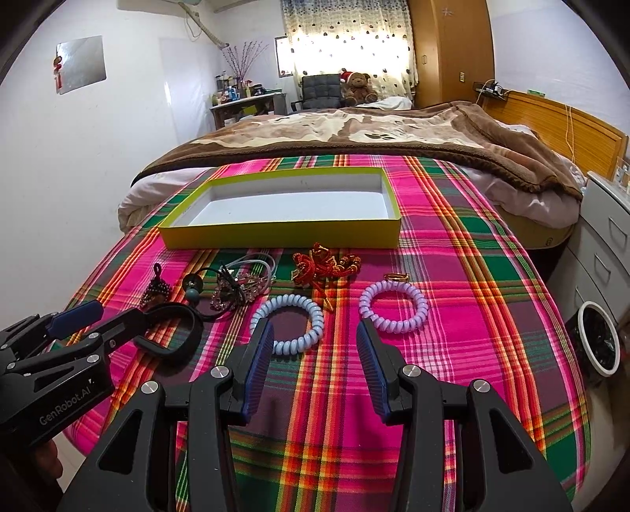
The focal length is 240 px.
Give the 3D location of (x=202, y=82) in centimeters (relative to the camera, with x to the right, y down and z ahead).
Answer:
(-114.4, -188.7, 178.2)

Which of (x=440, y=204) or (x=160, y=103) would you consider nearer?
(x=440, y=204)

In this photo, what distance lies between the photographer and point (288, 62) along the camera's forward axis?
199.5cm

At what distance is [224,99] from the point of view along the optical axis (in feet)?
6.750

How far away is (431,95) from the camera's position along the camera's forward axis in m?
1.579

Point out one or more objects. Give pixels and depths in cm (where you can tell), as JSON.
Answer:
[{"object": "red knotted ornament", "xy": [326, 266], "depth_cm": 21.2}, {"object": "lined bin", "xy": [598, 338]}, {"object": "lilac coil tie", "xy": [393, 307]}, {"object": "pale blue coil tie", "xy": [287, 322]}]

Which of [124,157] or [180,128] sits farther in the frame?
[180,128]

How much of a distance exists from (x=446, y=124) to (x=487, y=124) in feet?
1.252

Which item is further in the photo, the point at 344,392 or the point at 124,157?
the point at 124,157

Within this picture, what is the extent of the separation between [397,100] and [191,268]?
256.1 cm

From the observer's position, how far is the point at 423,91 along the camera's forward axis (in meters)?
1.768

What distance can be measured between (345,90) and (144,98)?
1908 mm

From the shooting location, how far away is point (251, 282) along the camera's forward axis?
0.209 metres

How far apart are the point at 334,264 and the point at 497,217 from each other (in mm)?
246

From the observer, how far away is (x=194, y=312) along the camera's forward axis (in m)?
0.175

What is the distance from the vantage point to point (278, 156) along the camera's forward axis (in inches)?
24.77

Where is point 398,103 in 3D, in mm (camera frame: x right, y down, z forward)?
(843, -1600, 1912)

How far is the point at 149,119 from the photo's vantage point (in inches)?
50.12
